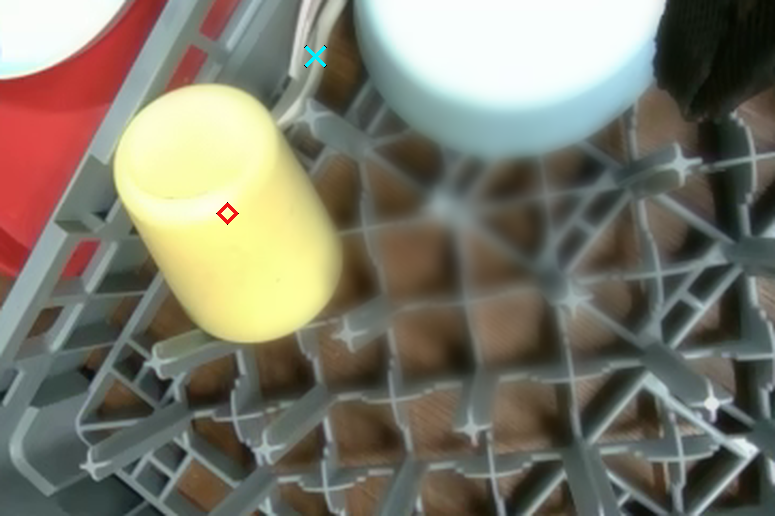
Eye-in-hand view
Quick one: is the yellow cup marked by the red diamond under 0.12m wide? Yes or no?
yes
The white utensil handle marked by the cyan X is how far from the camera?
Seen from the camera, the white utensil handle marked by the cyan X lies at a depth of 0.278m.
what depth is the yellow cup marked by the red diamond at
Relative to the camera, the yellow cup marked by the red diamond sits at a depth of 0.223m.
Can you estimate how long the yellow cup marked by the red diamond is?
In real life, the yellow cup marked by the red diamond is about 0.101m long.
